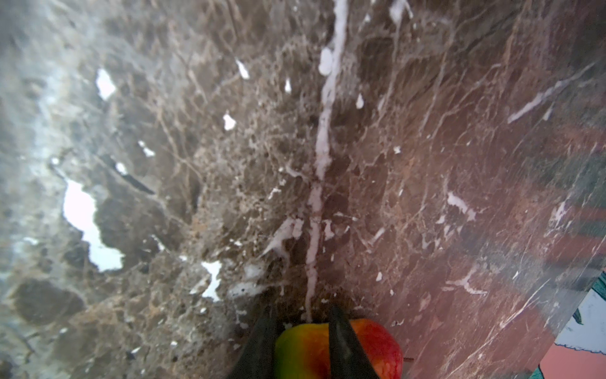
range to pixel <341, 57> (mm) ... 80
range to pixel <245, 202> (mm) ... 84
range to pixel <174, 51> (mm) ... 62
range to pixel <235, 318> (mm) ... 99
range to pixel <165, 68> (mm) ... 62
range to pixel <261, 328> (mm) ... 77
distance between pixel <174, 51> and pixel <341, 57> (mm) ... 56
